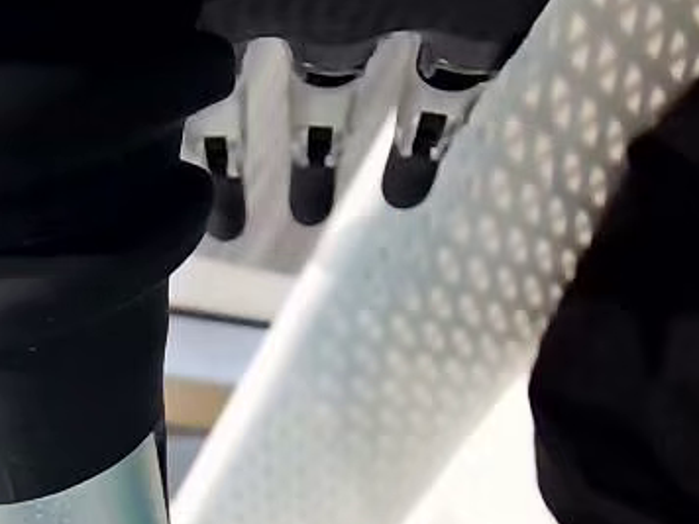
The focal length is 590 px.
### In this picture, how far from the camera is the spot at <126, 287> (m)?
The estimated depth of the spot at <126, 287> from the camera is 0.056 metres.

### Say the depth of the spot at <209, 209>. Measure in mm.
From the lens, the spot at <209, 209> is about 65 millimetres away.

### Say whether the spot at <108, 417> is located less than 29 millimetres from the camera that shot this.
no

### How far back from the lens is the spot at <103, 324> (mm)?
Seen from the camera, the spot at <103, 324> lies at a depth of 56 millimetres.

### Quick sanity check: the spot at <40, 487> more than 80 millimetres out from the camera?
no

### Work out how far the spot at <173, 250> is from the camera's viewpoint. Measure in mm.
The depth of the spot at <173, 250> is 61 millimetres.

